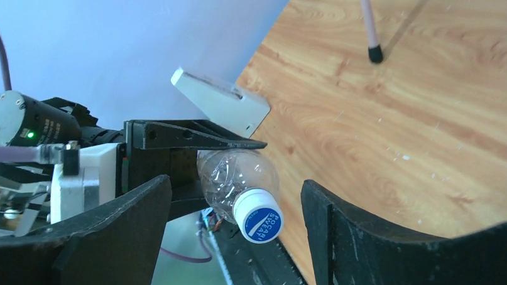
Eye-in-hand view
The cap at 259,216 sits 3.6 cm from the gripper's fingertips.
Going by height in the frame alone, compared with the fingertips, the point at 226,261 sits lower.
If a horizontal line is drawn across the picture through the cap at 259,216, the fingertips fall above it.
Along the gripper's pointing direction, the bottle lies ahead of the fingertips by 3.6 cm.
